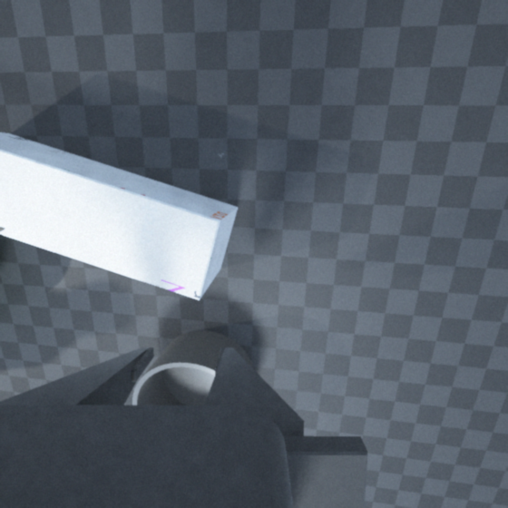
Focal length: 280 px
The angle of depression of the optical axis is 72°.
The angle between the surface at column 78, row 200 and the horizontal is 0°.
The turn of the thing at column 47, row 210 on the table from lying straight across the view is 17°.
